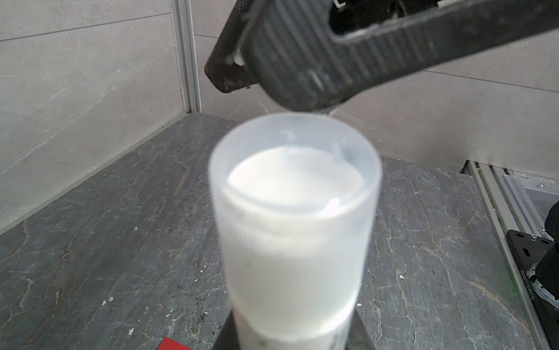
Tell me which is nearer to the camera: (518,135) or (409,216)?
(409,216)

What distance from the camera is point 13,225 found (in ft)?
1.44

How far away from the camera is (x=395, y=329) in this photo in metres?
0.33

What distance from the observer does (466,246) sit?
17.00 inches

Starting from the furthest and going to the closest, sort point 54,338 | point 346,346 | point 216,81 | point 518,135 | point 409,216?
point 518,135 → point 409,216 → point 54,338 → point 216,81 → point 346,346

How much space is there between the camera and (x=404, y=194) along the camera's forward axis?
1.720ft

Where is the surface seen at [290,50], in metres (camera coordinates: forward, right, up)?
(0.046, 0.002, 0.020)

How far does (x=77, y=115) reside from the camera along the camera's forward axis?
20.30 inches

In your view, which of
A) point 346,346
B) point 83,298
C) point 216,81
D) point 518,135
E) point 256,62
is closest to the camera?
point 256,62

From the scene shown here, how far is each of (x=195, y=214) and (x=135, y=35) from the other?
39.0cm

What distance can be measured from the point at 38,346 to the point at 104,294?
2.59 inches

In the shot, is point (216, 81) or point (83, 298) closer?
point (216, 81)

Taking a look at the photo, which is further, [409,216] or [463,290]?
[409,216]

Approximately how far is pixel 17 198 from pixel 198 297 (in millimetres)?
344

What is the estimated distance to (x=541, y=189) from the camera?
546mm

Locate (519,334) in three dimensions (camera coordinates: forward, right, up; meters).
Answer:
(0.332, 0.290, -0.178)

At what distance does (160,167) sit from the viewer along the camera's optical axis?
22.05 inches

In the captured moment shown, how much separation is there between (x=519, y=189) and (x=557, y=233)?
10.91 inches

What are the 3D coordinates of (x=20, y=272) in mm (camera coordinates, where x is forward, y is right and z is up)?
(379, -325, -114)

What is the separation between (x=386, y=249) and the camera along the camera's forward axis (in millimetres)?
424

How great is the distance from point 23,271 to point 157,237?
6.07 inches

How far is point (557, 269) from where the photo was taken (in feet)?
1.11

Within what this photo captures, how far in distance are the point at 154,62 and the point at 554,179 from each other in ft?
3.04
